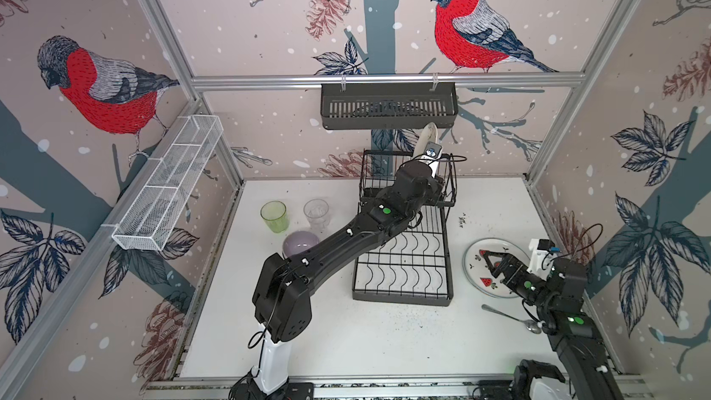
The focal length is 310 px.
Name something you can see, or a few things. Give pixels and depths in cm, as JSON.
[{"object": "strawberry pattern plate", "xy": [476, 267], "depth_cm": 96.3}, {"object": "green glass cup", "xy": [274, 212], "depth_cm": 102.7}, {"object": "clear glass cup", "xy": [317, 211], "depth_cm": 108.9}, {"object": "cream plate", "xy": [429, 130], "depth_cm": 87.0}, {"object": "lilac ceramic bowl", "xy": [292, 245], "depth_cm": 94.1}, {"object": "silver metal spoon", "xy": [534, 327], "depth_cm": 86.4}]
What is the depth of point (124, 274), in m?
0.711
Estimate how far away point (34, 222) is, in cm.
53.0
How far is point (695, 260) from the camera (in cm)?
62.7
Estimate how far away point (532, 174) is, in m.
1.240
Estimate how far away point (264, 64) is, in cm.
92.6
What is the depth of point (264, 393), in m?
0.621
